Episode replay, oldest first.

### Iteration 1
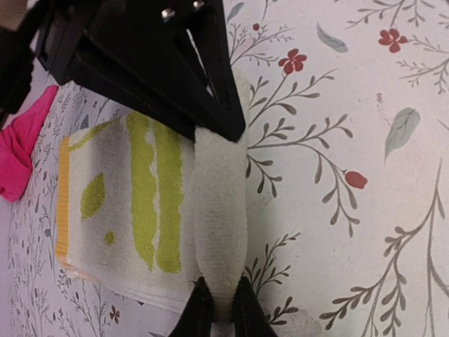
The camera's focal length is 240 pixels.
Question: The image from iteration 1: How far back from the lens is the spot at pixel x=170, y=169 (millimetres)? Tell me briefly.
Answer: Close to 140 mm.

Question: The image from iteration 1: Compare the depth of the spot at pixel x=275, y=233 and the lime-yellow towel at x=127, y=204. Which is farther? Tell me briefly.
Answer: The lime-yellow towel at x=127, y=204 is deeper.


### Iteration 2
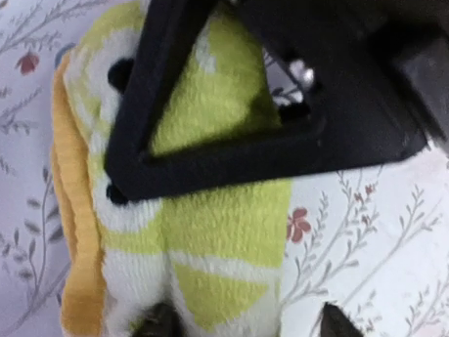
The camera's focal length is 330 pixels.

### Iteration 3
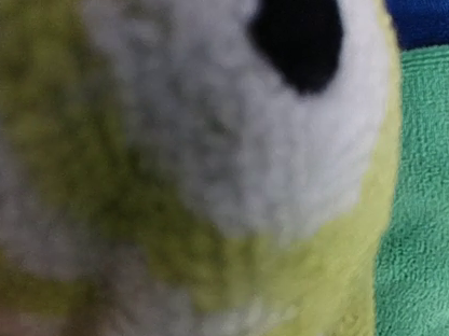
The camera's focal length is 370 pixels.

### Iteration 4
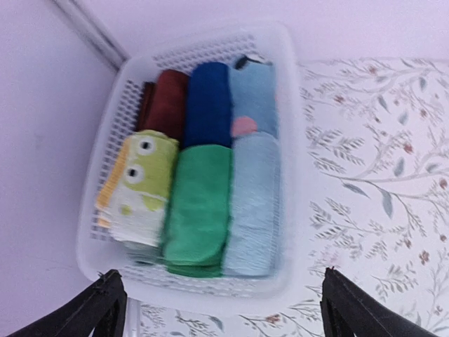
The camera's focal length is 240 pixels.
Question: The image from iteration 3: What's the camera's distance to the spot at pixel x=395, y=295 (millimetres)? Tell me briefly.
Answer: 97 mm or so.

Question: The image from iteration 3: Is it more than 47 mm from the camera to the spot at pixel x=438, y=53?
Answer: yep

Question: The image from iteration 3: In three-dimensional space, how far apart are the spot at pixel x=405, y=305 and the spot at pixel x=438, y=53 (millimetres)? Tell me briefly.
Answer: Close to 74 mm.

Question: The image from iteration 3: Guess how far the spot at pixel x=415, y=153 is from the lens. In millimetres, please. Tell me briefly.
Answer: I'd say 92 mm.

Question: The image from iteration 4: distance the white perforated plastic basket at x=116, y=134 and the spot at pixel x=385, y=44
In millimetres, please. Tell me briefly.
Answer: About 449 mm.

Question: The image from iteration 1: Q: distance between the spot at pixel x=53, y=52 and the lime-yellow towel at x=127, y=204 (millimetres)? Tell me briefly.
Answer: The distance is about 106 mm.

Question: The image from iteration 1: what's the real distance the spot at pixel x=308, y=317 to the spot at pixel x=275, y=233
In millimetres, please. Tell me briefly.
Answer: It's about 43 mm.

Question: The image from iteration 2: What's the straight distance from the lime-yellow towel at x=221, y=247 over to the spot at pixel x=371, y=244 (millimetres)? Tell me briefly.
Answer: I'd say 82 mm.

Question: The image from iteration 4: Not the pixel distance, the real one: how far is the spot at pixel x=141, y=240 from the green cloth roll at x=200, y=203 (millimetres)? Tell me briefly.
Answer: Best guess: 78 mm.

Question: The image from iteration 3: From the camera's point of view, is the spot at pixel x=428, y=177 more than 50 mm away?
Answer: yep

